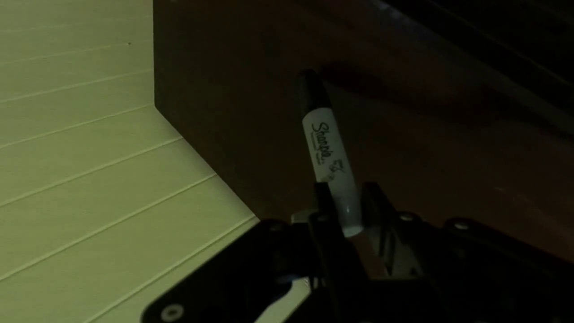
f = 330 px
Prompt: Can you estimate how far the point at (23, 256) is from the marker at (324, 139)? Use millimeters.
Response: ~351mm

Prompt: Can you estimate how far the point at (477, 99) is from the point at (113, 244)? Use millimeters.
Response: ~386mm

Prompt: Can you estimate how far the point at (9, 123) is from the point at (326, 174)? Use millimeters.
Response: ~483mm

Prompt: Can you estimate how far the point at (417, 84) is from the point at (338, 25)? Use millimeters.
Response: ~69mm

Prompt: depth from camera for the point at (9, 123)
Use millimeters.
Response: ~445mm

